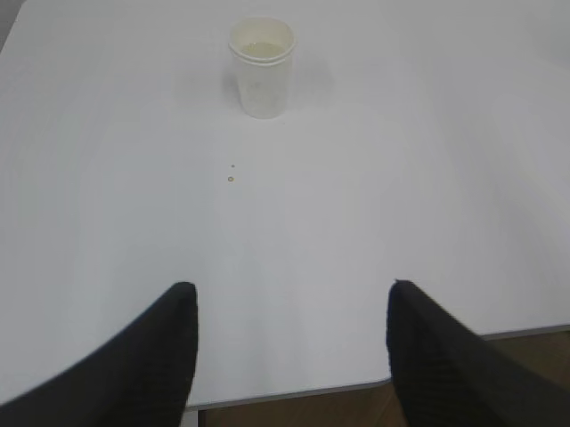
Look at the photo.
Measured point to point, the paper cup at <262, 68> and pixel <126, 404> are 40 centimetres apart.
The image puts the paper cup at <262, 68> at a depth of 43 centimetres.
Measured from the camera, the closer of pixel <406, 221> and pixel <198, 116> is pixel <406, 221>.
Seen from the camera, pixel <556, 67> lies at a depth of 56 centimetres.
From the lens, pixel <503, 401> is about 7 centimetres away.
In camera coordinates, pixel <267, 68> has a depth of 43 centimetres.
